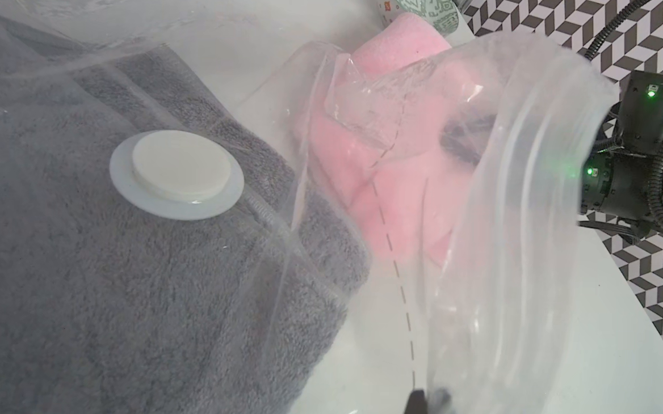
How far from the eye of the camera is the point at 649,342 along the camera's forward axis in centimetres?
49.8

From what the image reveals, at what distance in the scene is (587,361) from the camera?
42.1 cm

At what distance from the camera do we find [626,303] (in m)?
0.513

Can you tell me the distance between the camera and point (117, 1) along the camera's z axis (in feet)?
1.100

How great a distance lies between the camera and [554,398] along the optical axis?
37.7cm

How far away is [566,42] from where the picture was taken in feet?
1.840

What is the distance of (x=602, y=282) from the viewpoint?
50.9cm

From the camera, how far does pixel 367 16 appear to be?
510 mm
